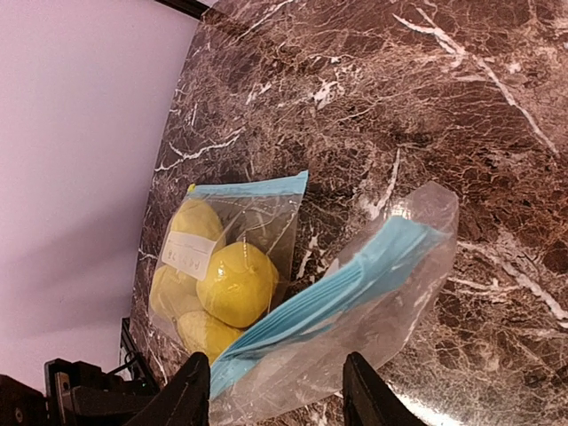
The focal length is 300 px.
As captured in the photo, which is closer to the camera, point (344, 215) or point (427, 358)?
point (427, 358)

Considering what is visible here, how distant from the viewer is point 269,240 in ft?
0.91

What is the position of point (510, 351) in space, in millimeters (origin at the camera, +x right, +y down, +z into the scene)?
(129, 76, 121)

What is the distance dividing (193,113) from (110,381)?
15.58 inches

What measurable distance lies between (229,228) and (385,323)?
182mm

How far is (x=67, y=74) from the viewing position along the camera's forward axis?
44.0cm

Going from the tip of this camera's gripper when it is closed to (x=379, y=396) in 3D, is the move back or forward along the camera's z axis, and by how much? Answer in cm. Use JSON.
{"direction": "back", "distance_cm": 2.8}

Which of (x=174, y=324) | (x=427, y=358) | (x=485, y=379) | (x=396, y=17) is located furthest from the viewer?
(x=174, y=324)

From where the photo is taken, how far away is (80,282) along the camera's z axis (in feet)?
1.73

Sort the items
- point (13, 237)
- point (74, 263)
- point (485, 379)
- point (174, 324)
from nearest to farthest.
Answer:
point (485, 379)
point (174, 324)
point (13, 237)
point (74, 263)

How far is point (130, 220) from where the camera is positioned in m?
0.57

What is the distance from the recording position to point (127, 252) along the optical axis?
58.6 cm

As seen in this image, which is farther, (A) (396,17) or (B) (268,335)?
(A) (396,17)

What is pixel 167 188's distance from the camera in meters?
0.48

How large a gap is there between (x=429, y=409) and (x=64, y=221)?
617mm

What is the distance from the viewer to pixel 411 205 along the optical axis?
0.18 metres

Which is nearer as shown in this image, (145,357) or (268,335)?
(268,335)

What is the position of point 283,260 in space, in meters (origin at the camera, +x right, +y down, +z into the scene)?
(0.007, 0.040, 0.262)

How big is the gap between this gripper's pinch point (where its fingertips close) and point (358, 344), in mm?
108

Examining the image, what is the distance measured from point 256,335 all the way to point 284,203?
0.14 m

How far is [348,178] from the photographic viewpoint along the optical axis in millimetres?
223

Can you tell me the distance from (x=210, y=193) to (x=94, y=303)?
17.53 inches

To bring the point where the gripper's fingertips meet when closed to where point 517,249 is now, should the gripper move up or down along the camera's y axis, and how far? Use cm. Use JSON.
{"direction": "up", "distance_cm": 3.2}

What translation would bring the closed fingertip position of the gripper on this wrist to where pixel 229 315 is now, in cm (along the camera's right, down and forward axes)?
(-3.6, 2.7, 13.2)

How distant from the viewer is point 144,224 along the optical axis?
55.2cm

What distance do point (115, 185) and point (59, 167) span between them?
0.401 ft

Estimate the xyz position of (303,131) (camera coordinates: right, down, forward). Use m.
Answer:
(0.025, -0.073, 0.265)
